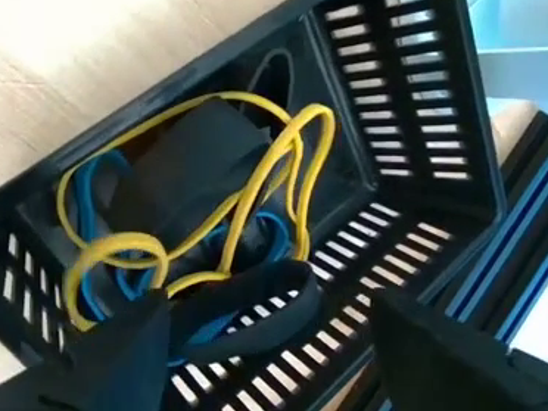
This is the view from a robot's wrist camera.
Input: The small black basket at (371, 30), left or right of the fingertips, and how much in meters? A rough figure will do.
Output: right: 0.04
Input: I'd like to know the vertical offset, gripper frame, from my fingers' line to the small black basket at (371, 30). In meters, please. A rough figure will do.
Output: up: 0.06
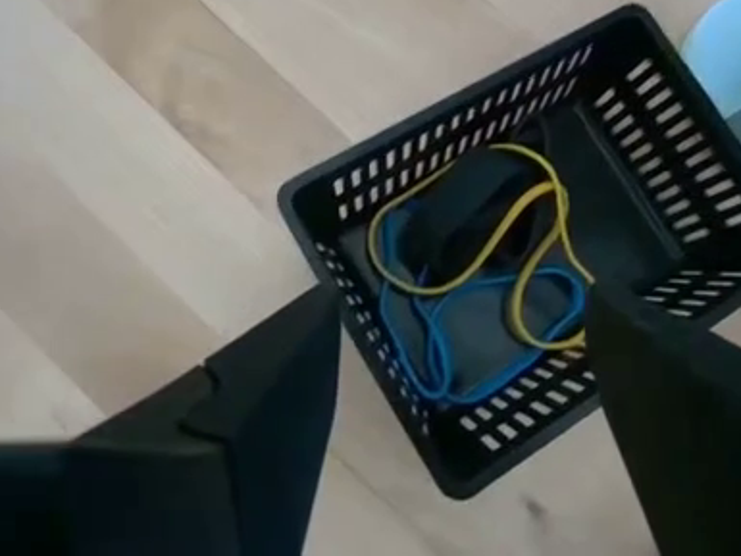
Input: The small black basket at (699, 241), left or right of the fingertips, and how much in meters? A rough figure will do.
Output: right: 0.11
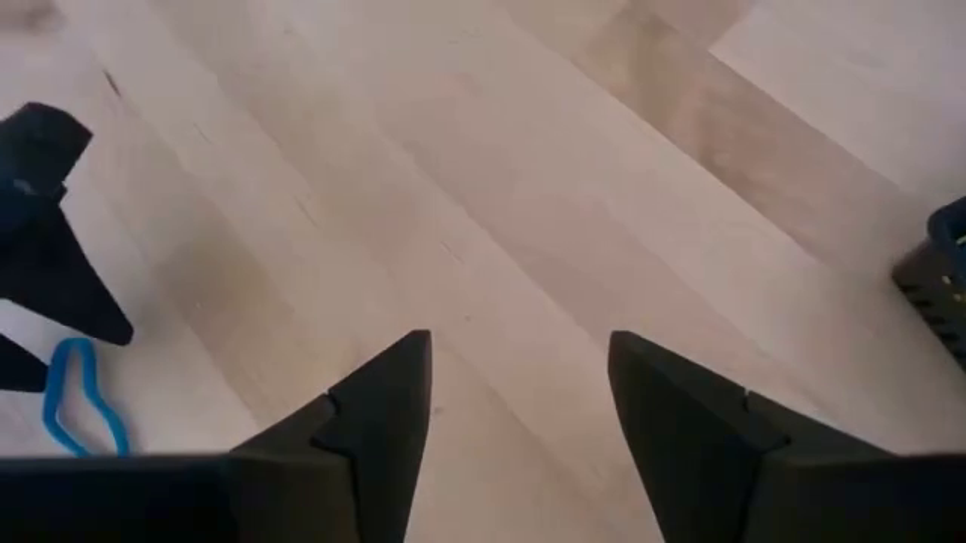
Input: The small black basket at (930, 270), left or right of the fingertips, and how much in meters? A rough figure will do.
Output: right: 0.15
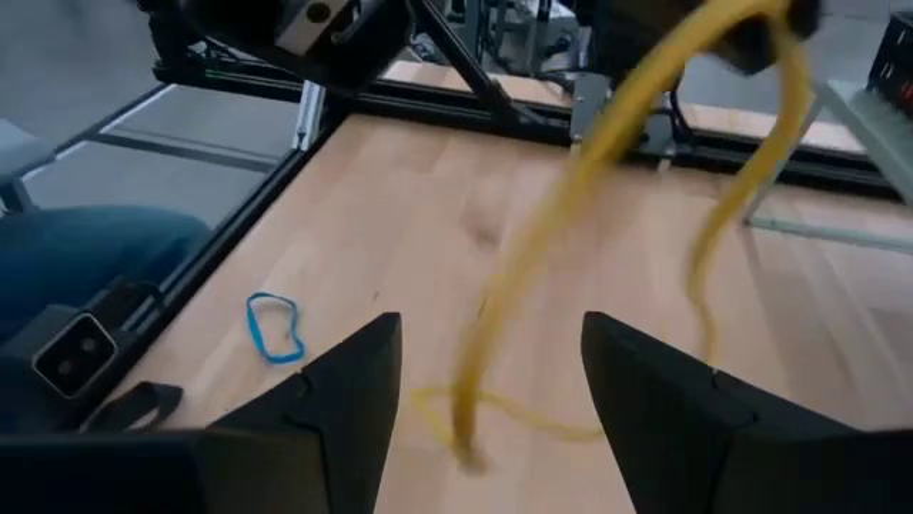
Input: The small black basket at (892, 66), left or right of the fingertips, and how much in meters? A rough figure will do.
Output: right: 0.33
